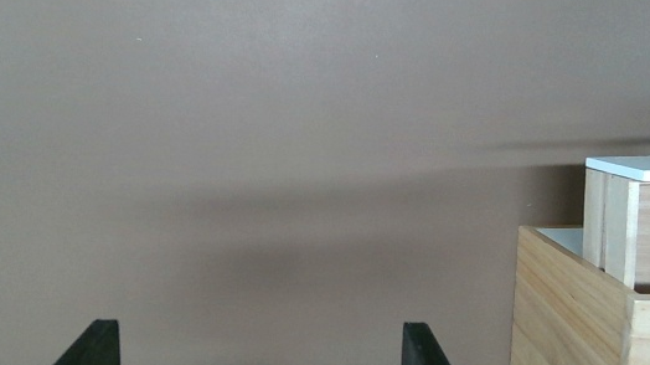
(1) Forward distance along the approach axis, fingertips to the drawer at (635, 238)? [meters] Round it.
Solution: The drawer at (635, 238): 0.24 m.
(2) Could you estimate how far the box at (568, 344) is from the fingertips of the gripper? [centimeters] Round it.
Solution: 44 cm.
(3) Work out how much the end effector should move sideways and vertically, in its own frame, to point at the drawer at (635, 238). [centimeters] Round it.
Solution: Move 30 cm right and 3 cm down.
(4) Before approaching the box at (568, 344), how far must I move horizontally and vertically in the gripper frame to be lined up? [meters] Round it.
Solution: Go 0.28 m right and 0.16 m down.
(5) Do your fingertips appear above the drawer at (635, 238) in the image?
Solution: No.
